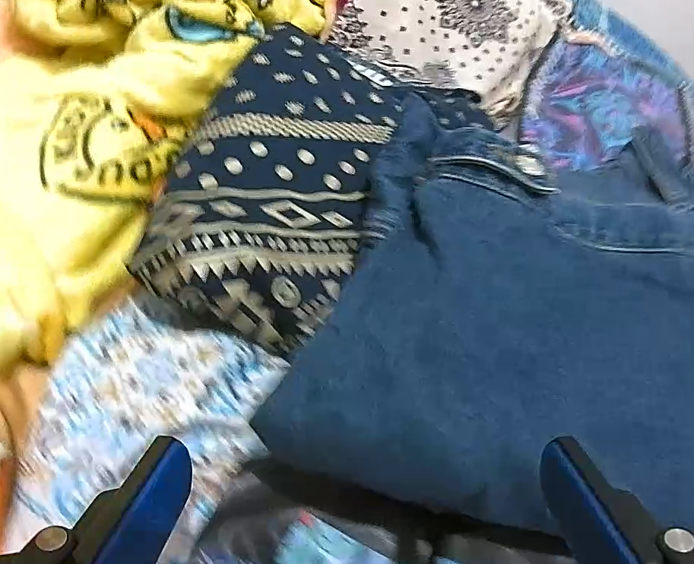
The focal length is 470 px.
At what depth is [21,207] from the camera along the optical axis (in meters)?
0.191

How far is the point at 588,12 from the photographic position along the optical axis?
51.8 centimetres

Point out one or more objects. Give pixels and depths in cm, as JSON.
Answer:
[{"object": "yellow garment", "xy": [7, 204], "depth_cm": 18.9}]

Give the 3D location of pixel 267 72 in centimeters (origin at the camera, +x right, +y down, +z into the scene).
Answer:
(-5.0, -13.1, 26.8)

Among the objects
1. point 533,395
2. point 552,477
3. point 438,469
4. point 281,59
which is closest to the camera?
point 552,477

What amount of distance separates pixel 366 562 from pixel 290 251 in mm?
136

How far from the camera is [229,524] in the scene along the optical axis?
0.157 m

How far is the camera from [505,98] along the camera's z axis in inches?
16.44

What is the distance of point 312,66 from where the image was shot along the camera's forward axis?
28.8 centimetres

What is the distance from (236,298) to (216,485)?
7.8 cm

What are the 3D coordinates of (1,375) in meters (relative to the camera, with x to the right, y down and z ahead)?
(-0.160, 0.039, 0.169)

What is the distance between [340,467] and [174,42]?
10.04 inches

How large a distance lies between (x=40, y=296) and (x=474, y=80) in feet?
1.337

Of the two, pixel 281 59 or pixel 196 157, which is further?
pixel 281 59

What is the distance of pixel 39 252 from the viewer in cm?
18.5

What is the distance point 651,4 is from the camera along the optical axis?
0.972 meters

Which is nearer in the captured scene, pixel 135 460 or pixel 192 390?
pixel 135 460

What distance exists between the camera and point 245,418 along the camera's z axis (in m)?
0.190
